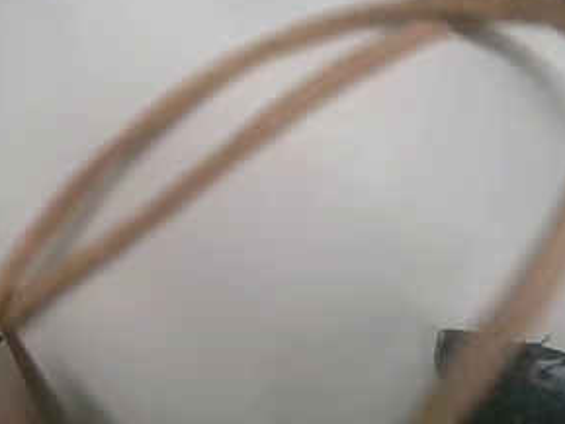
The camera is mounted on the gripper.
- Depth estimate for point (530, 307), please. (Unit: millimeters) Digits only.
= 100
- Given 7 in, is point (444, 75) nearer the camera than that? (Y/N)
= Y.
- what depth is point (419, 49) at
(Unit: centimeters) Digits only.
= 12.2
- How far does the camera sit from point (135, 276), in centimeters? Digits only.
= 12.5
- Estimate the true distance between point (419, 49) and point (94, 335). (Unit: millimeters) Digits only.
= 67
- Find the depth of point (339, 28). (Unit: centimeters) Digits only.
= 12.8
